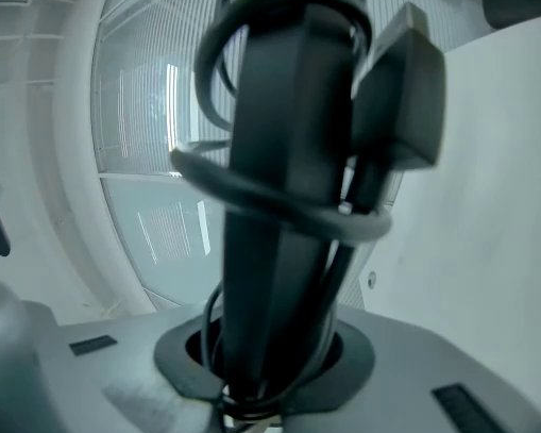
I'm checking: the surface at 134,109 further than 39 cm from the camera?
yes

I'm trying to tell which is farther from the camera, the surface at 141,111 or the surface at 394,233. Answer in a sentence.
Comparing the surface at 141,111 with the surface at 394,233, the object at greater depth is the surface at 141,111.

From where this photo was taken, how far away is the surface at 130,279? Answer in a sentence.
The distance between the lens and the surface at 130,279 is 125.3 cm.

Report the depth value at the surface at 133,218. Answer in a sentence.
The surface at 133,218 is at a depth of 85.1 cm.

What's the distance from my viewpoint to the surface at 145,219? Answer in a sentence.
Along the camera's viewing axis, the surface at 145,219 is 81.5 cm out.

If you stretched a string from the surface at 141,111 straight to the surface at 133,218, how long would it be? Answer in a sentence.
The distance from the surface at 141,111 to the surface at 133,218 is 66.1 cm.

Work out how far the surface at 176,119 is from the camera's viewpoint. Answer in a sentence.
The depth of the surface at 176,119 is 51.3 cm.

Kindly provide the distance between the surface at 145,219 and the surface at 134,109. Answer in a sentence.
The vector from the surface at 145,219 to the surface at 134,109 has a length of 60.8 cm.

